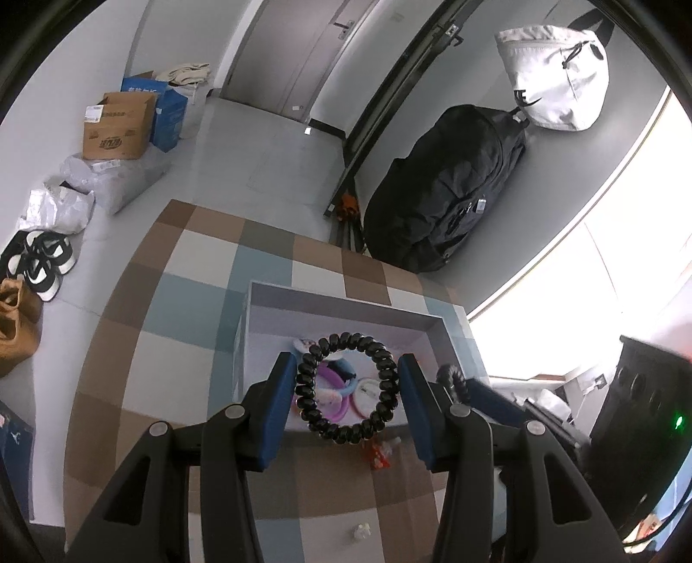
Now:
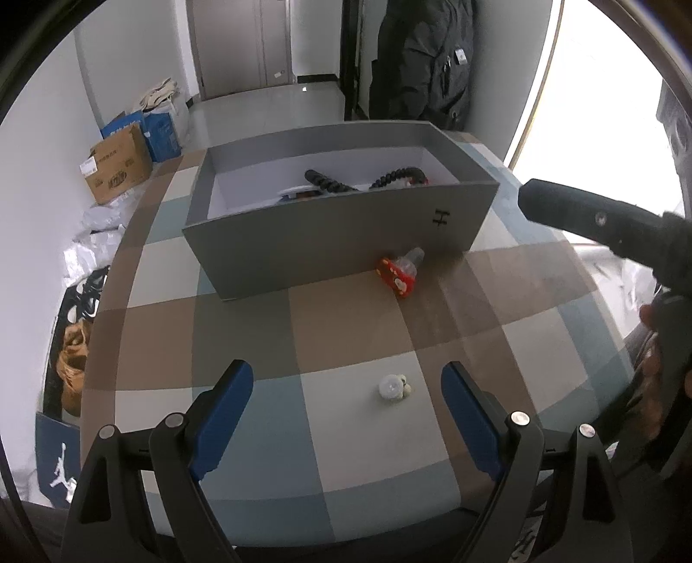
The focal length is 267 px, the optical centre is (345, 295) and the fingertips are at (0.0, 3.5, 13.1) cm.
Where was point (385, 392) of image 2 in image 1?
[358, 537]
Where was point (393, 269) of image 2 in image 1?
[378, 453]
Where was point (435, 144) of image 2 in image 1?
[434, 330]
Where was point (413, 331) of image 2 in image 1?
[377, 493]
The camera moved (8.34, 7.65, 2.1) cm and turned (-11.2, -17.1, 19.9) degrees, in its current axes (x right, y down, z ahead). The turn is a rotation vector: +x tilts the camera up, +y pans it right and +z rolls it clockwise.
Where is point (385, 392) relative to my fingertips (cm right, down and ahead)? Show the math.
Match in image 1: (358, 537)
Lens distortion: too large to triangulate
Estimated depth: about 12.1 cm
Right of the camera: about 1.9 cm
Down from the camera: about 4.6 cm
Offset = (right, down, depth) - fingertips = (1.9, 4.6, 12.1) - (0.0, 3.5, 13.1) = (1.9, 1.1, -1.0) cm
If I closed now, would that point be between the fingertips? yes
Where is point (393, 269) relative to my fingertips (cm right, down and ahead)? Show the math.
Match in image 1: (378, 453)
Lens distortion: too large to triangulate
Estimated depth: about 15.4 cm
Right of the camera = (x - centre x) * depth / focal length = (393 - 345) * 15.4 / 267 = 2.8 cm
Down from the camera = (y - centre y) * depth / focal length = (269 - 295) * 15.4 / 267 = -1.5 cm
Offset = (right, down, depth) - fingertips = (2.8, -1.5, 15.4) - (0.0, 3.5, 13.1) = (2.8, -5.0, 2.3) cm
If I closed now, would that point be between the fingertips? no
